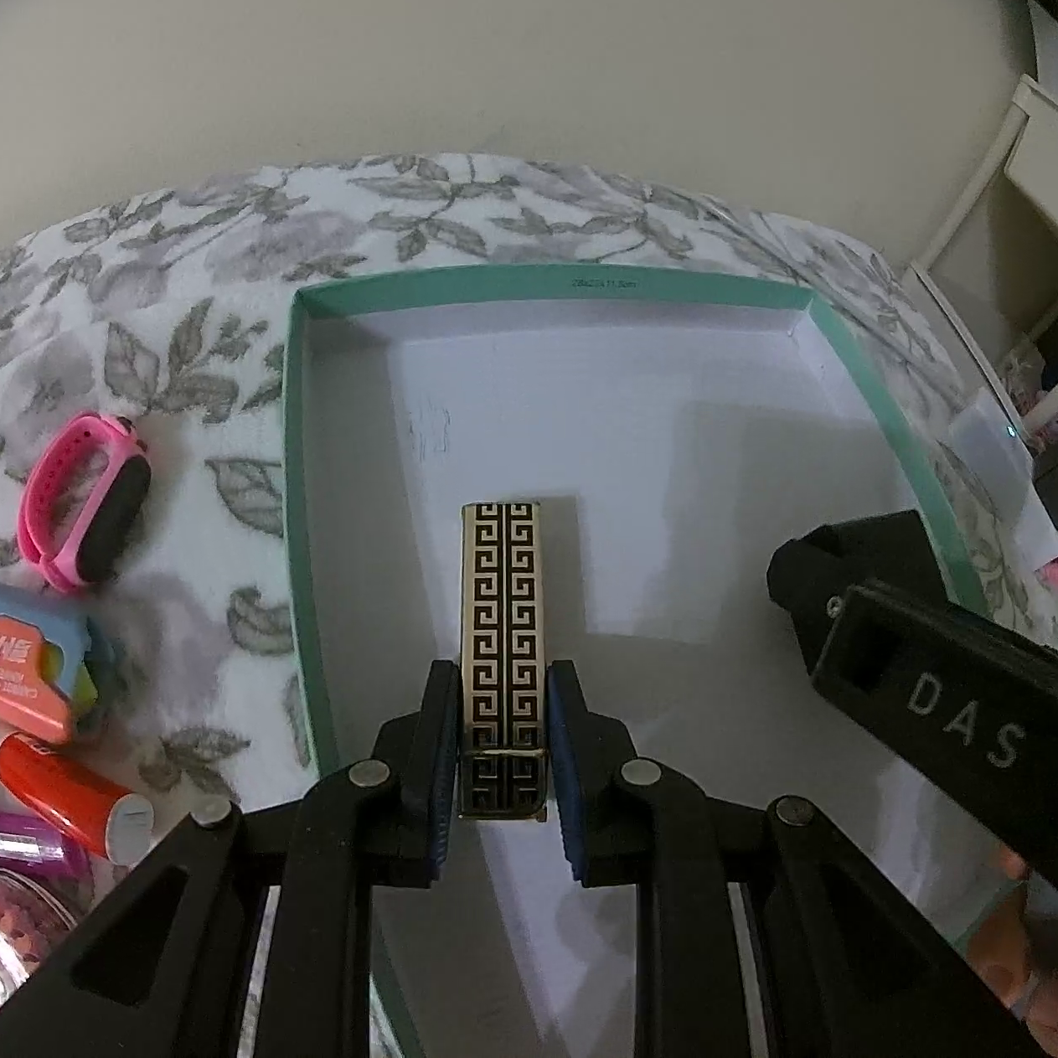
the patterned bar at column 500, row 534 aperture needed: 1.9 centimetres
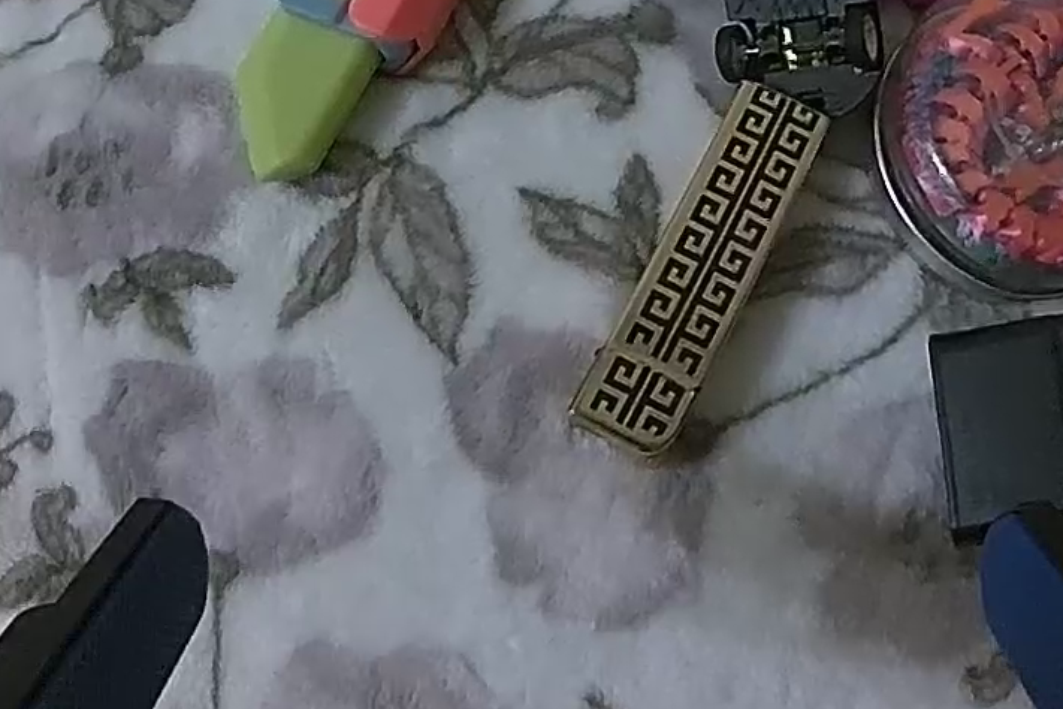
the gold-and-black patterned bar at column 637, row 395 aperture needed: 2.0 centimetres
